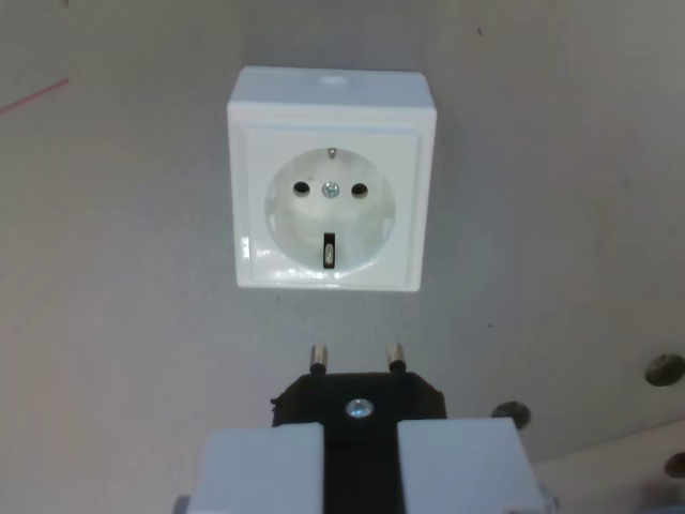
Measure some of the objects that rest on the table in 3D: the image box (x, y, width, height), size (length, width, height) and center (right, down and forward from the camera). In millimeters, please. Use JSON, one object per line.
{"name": "white power socket", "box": [228, 66, 208, 225], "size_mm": [61, 59, 52], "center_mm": [-4, -28, 216]}

